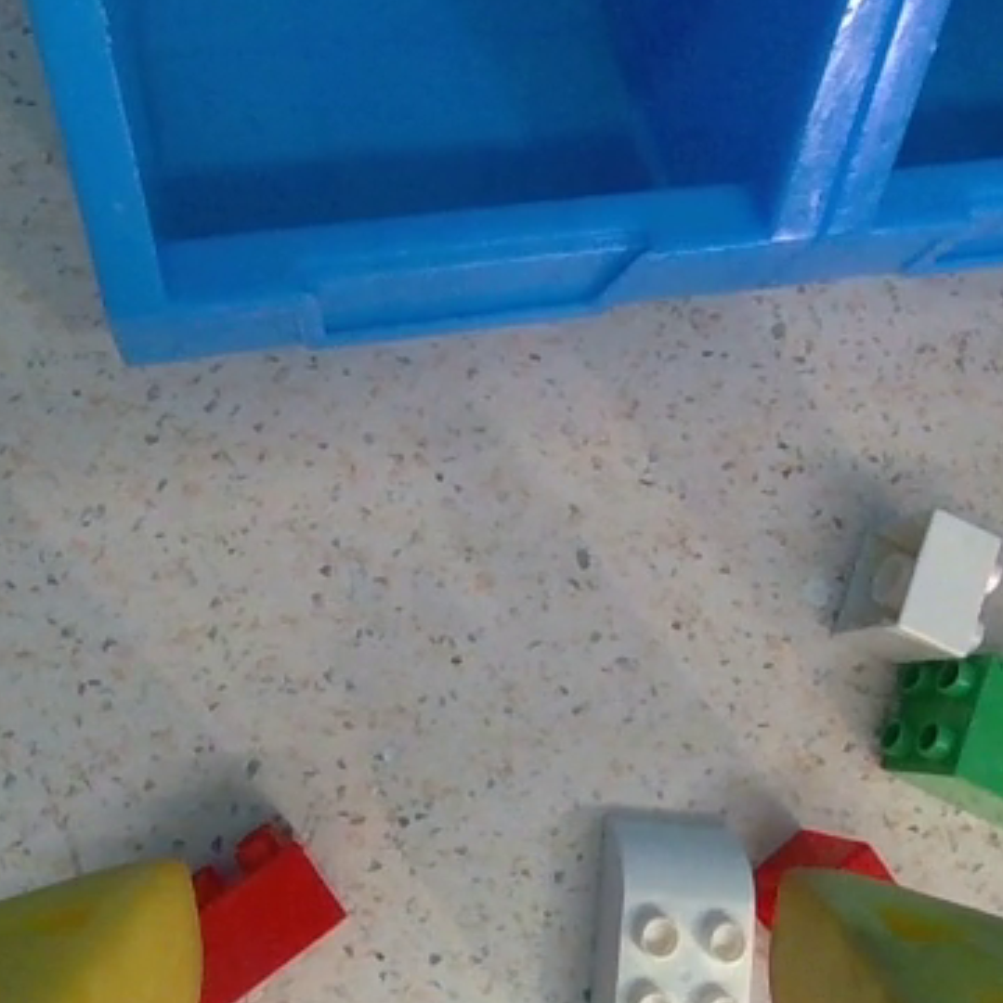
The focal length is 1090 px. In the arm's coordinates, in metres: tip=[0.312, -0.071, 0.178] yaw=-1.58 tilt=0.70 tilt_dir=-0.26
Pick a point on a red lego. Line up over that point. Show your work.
Red lego: pixel (260, 918)
Spot straight below the gripper: (341, 814)
Gap right in the picture ≈ -0.018 m
Gap up in the picture ≈ -0.019 m
Picture right, in the arm's axes = (cos(yaw), sin(yaw)) = (cos(-1.58), sin(-1.58)) = (-0.009, -1.000)
Picture up, in the arm's axes = (-sin(yaw), cos(yaw)) = (1.000, -0.009)
Move = gap right * picture right + gap up * picture up = -0.018 * (-0.009, -1.000) + (-0.019) * (1.000, -0.009) = (-0.019, 0.018) m
Target = tip + move = (0.312, -0.071) + (-0.019, 0.018) = (0.293, -0.053) m
Length of the move = sqrt((-0.019)^2 + 0.018^2) = 0.026 m
Lined up before the move (within 0.02 m)? 0.026 >= 0.02, so no
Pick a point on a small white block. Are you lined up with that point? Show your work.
Small white block: pixel (675, 879)
Spot straight below the gripper: (341, 814)
Gap right in the picture ≈ 0.075 m
Gap up in the picture ≈ -0.014 m
Picture right, in the arm's axes = (cos(yaw), sin(yaw)) = (cos(-1.58), sin(-1.58)) = (-0.009, -1.000)
Picture up, in the arm's axes = (-sin(yaw), cos(yaw)) = (1.000, -0.009)
Move = gap right * picture right + gap up * picture up = 0.075 * (-0.009, -1.000) + (-0.014) * (1.000, -0.009) = (-0.015, -0.075) m
Target = tip + move = (0.312, -0.071) + (-0.015, -0.075) = (0.297, -0.146) m
Length of the move = sqrt((-0.015)^2 + (-0.075)^2) = 0.076 m
Lined up (within 0.02 m)? 0.076 >= 0.02, so no
